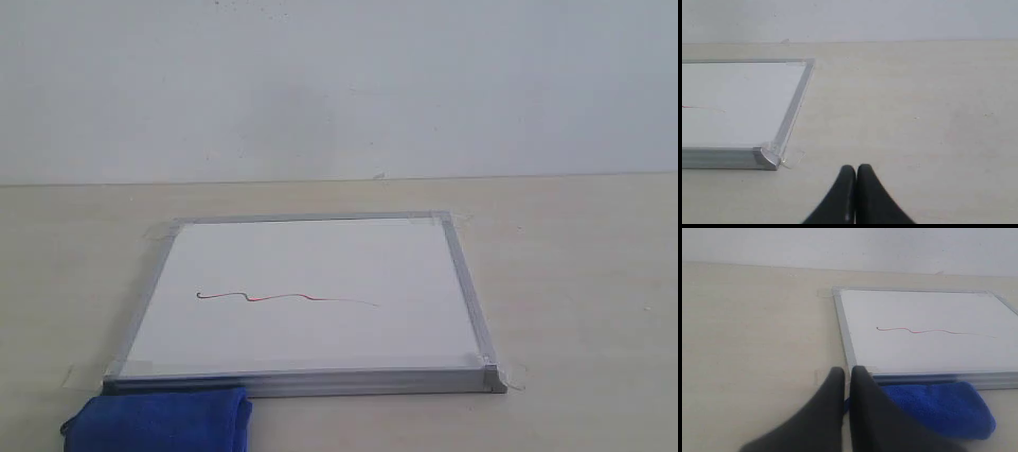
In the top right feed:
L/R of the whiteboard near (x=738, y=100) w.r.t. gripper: left
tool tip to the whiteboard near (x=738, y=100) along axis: 35.6 centimetres
